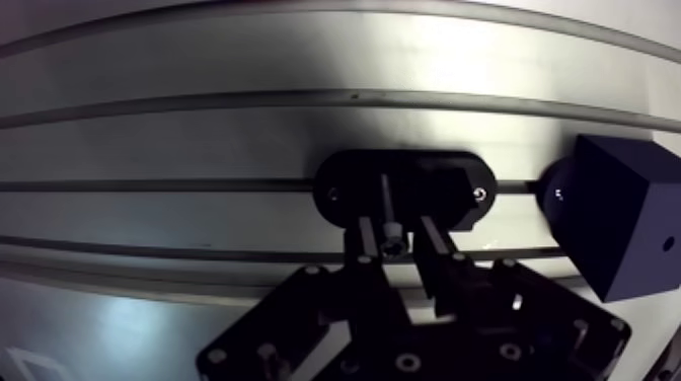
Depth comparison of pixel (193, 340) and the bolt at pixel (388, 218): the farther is pixel (193, 340).
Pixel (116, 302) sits 0.25 metres from the camera.
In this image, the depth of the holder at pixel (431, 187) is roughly 0.20 metres.
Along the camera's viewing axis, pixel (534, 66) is 0.18 metres out.
